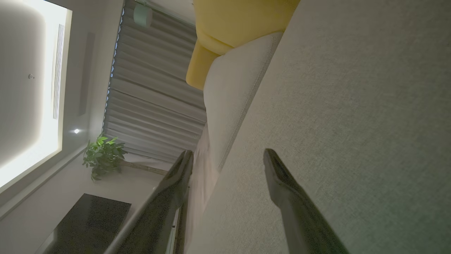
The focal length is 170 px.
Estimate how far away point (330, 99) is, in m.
0.182
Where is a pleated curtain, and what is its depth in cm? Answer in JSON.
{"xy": [148, 98], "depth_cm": 358.4}
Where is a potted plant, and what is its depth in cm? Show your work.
Location: (102, 155)
Edge pixels: (95, 141), (114, 171)
Size in pixels = sqrt((114 - 95)**2 + (171 - 141)**2) = 36 px
True size ~ 63.4 cm
Distance from the camera = focal length * true size / size in pixels = 170 * 63.4 / 36 = 299.4 cm
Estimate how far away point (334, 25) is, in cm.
21.2
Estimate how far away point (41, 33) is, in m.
1.876
